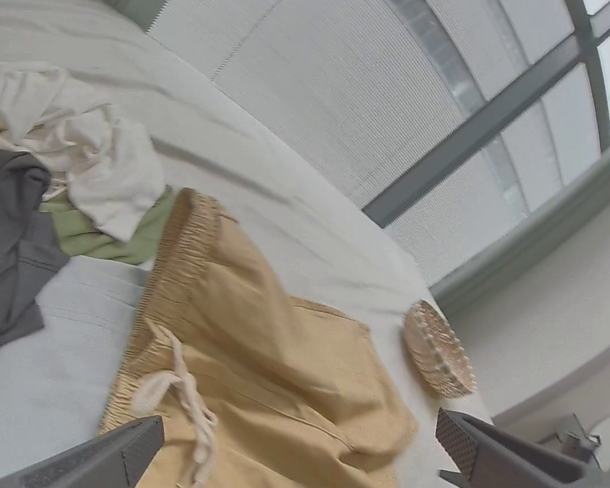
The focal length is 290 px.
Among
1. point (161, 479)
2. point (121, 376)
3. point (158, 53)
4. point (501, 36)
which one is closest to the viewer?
point (161, 479)

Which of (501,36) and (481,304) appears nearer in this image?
(501,36)

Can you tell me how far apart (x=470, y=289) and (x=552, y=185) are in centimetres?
85.9

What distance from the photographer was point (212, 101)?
0.792 meters

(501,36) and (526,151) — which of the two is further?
(526,151)

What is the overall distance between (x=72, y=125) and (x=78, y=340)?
0.673 ft

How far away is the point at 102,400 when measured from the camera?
0.488ft

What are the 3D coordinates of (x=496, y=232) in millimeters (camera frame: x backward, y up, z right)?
(-1680, 91, 1215)

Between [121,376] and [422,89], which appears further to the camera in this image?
[422,89]

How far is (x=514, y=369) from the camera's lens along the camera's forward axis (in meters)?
1.556

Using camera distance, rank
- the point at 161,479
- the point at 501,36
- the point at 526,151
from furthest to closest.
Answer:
the point at 526,151 > the point at 501,36 > the point at 161,479

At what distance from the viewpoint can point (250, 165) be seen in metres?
0.662

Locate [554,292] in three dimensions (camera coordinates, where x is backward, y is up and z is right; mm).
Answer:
(-1595, -283, 1678)

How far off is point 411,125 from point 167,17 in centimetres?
113.9

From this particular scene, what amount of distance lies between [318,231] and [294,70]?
772 mm

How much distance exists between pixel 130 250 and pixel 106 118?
15.6cm

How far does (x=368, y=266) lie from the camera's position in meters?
0.856

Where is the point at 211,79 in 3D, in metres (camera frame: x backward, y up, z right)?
(-1.048, 0.653, -0.358)

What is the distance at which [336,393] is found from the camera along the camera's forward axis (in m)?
0.284

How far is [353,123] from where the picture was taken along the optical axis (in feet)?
4.225

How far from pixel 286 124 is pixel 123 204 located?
42.47 inches

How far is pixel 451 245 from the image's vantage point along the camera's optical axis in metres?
1.700

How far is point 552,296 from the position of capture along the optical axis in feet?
5.245
